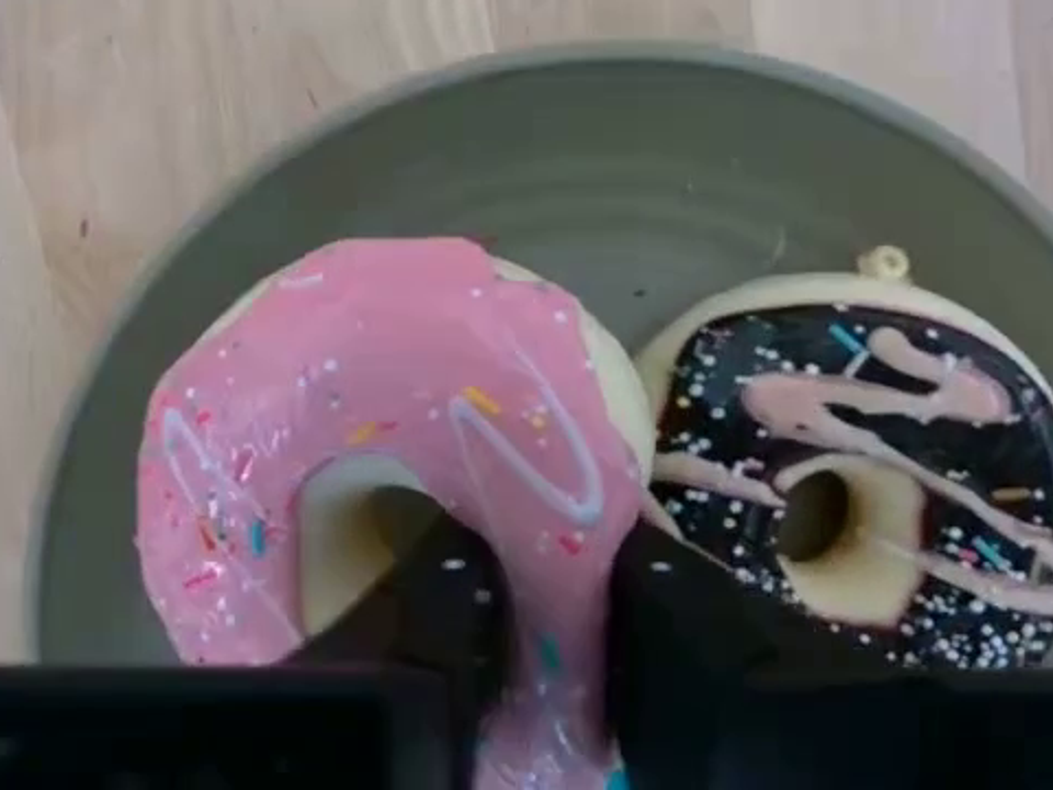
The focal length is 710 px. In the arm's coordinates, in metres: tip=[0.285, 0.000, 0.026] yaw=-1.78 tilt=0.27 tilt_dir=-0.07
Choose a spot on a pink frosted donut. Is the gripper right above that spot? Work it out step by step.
Pink frosted donut: at (398, 418)
Spot straight below the gripper: (534, 518)
Gap right in the picture: about -0.018 m
Gap up in the picture: about 0.018 m
Picture right, in the arm's axes = (cos(yaw), sin(yaw)) = (cos(-1.78), sin(-1.78)) = (-0.208, -0.978)
Picture up, in the arm's axes = (-sin(yaw), cos(yaw)) = (0.978, -0.208)
Move = gap right * picture right + gap up * picture up = -0.018 * (-0.208, -0.978) + 0.018 * (0.978, -0.208) = (0.021, 0.014) m
New position = tip + move = (0.285, 0.000) + (0.021, 0.014) = (0.306, 0.014) m
Length of the move = sqrt(0.021^2 + 0.014^2) = 0.025 m
Lined up (within 0.02 m)? 0.025 >= 0.02, so no
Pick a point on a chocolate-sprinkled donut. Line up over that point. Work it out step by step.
Chocolate-sprinkled donut: at (880, 494)
Spot straight below the gripper: (534, 518)
Gap right in the picture: about 0.055 m
Gap up in the picture: about 0.004 m
Picture right, in the arm's axes = (cos(yaw), sin(yaw)) = (cos(-1.78), sin(-1.78)) = (-0.208, -0.978)
Picture up, in the arm's axes = (-sin(yaw), cos(yaw)) = (0.978, -0.208)
Move = gap right * picture right + gap up * picture up = 0.055 * (-0.208, -0.978) + 0.004 * (0.978, -0.208) = (-0.008, -0.055) m
New position = tip + move = (0.285, 0.000) + (-0.008, -0.055) = (0.277, -0.055) m
Length of the move = sqrt((-0.008)^2 + (-0.055)^2) = 0.056 m
Lined up before the move (within 0.02 m)? 0.056 >= 0.02, so no
